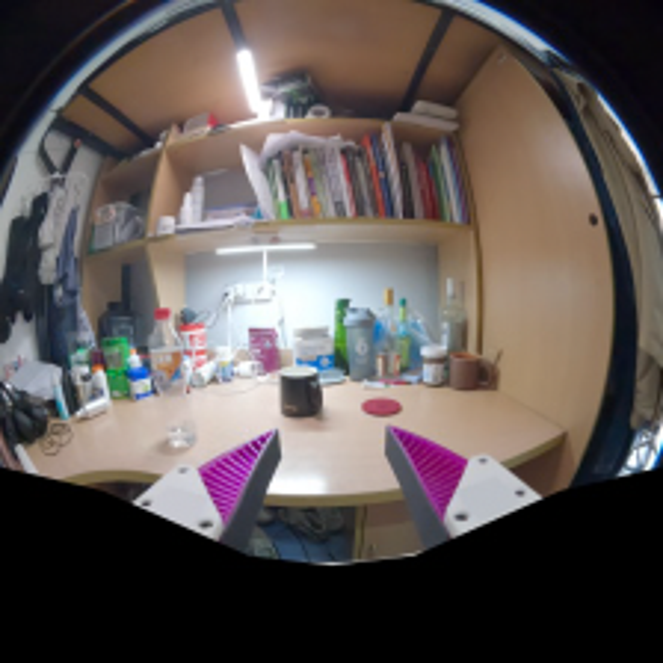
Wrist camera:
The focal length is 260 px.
1. Looking at this photo, what's the depth of the small red disc @ (377,406)? A rough figure will do.
~59 centimeters
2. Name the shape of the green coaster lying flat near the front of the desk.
It's round, but red, not green.
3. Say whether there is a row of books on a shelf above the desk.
Yes, a row of books stands on the shelf above the desk.
4. From the camera, how far is the light wooden desk @ (327,439)? A rough figure will do.
~45 centimeters
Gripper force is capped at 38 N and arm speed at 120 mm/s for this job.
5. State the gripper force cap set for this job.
38 N
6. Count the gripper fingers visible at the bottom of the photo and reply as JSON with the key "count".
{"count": 2}
